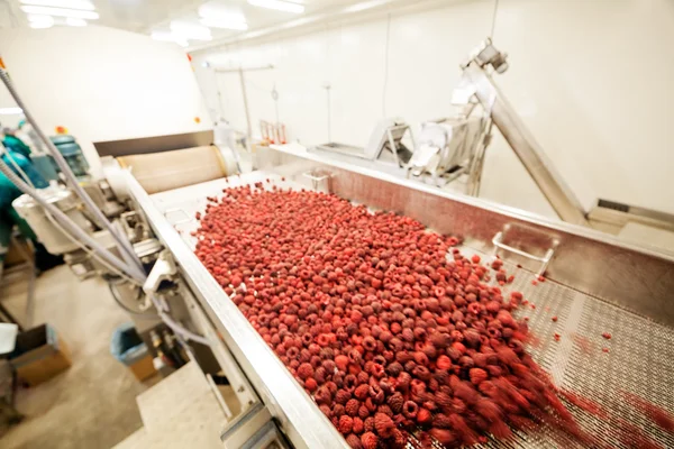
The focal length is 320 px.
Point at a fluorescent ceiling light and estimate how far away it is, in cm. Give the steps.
Pixel: (61, 12)
Edges: (21, 8), (98, 16)
Apparent size = √((98 − 21)² + (16 − 8)²) = 77 px
Actual size ≈ 89.9 cm
Depth = focal length × actual size / apparent size = 320 × 89.9 / 77 = 373.6 cm
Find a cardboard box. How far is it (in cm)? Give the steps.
Pixel: (39, 355)
Edges: (17, 375), (58, 337)
Apparent size = √((58 − 17)² + (375 − 337)²) = 56 px
Actual size ≈ 33.8 cm
Depth = focal length × actual size / apparent size = 320 × 33.8 / 56 = 193.1 cm
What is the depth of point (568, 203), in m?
1.711
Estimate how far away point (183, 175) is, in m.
2.241
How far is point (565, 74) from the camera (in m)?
2.162
